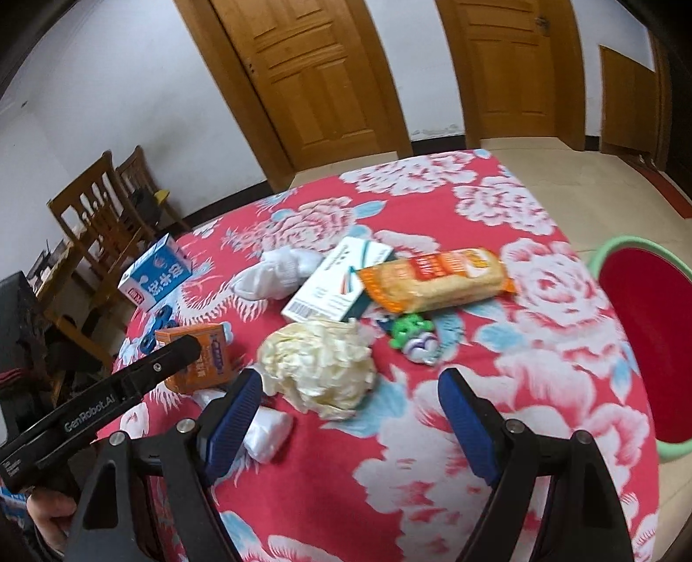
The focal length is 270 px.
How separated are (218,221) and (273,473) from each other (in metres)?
0.41

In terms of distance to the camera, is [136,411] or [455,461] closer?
[455,461]

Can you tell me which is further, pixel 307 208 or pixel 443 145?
pixel 443 145

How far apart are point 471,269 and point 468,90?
163.1 cm

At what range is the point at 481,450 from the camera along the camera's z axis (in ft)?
0.21

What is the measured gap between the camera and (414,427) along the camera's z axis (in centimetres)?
13.1

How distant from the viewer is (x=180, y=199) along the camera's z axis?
1.85 meters

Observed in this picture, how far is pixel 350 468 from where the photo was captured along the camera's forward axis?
12.6cm

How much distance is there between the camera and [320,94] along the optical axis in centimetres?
147.0

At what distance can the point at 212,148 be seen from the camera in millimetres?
1546

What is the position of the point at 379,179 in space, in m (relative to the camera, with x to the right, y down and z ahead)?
(0.044, -0.134, 0.334)

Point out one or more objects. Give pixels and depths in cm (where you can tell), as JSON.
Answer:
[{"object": "crumpled cream paper ball", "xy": [318, 368], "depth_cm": 12.7}, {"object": "clear plastic scrap", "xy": [266, 432]}, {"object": "small green toy", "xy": [413, 336], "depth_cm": 15.2}, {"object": "orange snack packet", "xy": [435, 279], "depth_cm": 15.9}, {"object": "white-and-teal box", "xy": [336, 281], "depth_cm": 20.1}]

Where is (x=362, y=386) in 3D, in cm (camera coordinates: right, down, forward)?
(0.9, 5.6, 13.6)

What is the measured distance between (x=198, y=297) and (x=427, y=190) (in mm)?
296

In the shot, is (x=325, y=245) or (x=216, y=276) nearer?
(x=325, y=245)

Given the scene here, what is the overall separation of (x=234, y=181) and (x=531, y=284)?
6.557ft

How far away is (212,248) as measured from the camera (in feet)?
1.20

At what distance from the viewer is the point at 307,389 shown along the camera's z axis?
0.13 m
